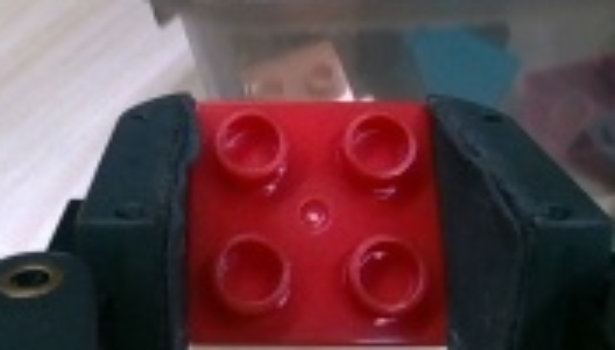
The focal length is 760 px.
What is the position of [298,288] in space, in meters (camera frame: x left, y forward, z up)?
(0.001, 0.093, -0.014)

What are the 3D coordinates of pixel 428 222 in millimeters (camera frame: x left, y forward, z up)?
(-15, 98, -6)

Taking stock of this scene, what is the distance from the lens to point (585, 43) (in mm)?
159

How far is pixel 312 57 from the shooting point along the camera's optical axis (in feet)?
0.535

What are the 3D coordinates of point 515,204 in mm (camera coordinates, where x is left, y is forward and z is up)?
(-21, 79, -3)

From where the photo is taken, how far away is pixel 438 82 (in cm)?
17.2

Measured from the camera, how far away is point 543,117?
191mm

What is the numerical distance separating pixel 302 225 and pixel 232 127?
0.050 feet

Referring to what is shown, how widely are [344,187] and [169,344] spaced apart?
32mm

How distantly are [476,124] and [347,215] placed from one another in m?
0.020

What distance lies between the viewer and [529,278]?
0.076 m

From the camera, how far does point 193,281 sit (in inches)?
3.60

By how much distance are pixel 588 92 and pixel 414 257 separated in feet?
0.346

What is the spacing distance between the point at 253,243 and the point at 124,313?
0.064 feet

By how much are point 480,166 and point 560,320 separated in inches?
0.72

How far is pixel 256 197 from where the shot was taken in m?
0.097

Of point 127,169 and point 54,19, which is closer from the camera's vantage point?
point 127,169

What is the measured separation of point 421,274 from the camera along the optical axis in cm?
9.3

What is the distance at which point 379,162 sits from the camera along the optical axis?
102mm
